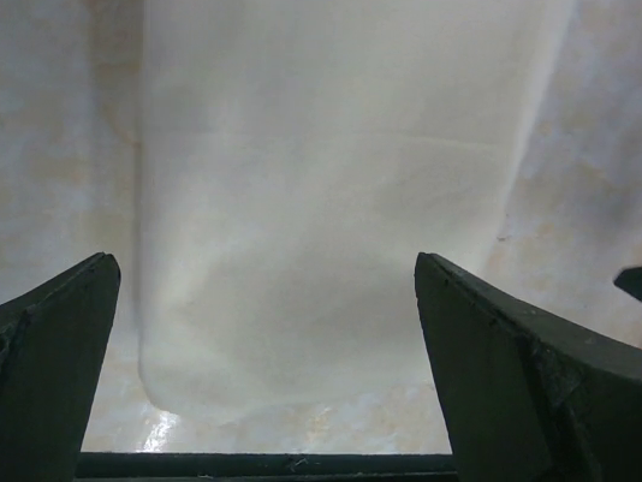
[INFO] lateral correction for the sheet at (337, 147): right
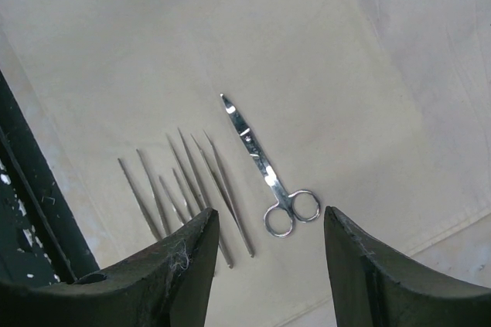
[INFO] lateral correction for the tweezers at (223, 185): left
